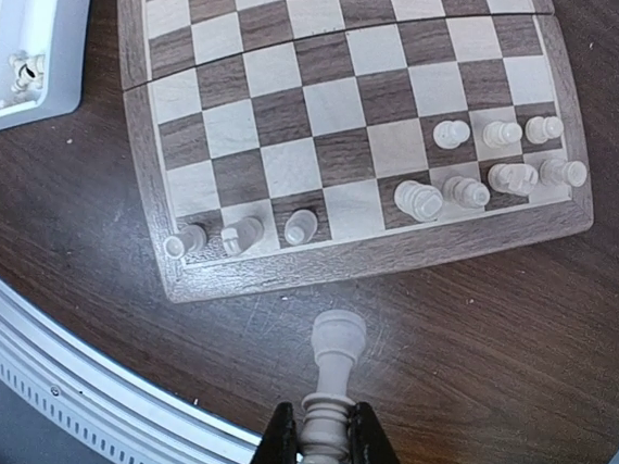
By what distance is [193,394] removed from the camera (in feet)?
0.87

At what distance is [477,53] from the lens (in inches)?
7.26

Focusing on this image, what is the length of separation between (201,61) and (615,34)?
31.0 centimetres

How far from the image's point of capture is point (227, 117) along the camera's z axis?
20.4cm

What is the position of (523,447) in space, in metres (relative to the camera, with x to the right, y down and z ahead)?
(0.188, 0.192, 0.250)

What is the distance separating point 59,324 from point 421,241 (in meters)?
0.30

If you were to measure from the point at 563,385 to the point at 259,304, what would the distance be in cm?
25.6

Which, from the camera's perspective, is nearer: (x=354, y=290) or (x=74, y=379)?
(x=354, y=290)

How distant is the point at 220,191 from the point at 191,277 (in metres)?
0.06

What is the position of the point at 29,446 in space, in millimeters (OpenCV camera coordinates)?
(-338, 260, 304)

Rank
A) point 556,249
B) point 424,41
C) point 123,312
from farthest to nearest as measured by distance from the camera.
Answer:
point 123,312 → point 556,249 → point 424,41

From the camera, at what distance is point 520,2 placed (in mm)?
175

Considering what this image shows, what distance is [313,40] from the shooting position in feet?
0.63

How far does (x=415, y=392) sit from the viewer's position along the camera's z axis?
9.77 inches

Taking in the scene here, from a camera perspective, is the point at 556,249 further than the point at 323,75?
Yes

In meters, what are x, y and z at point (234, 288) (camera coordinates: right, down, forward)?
(-0.046, 0.035, 0.221)

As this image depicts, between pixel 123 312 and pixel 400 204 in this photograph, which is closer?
pixel 400 204

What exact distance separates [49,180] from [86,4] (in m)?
0.15

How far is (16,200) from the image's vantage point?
0.26 m

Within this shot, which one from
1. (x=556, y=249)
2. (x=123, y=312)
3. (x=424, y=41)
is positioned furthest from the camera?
(x=123, y=312)

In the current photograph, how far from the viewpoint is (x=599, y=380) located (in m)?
0.23

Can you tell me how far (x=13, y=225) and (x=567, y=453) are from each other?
21.97 inches

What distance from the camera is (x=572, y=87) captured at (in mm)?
180
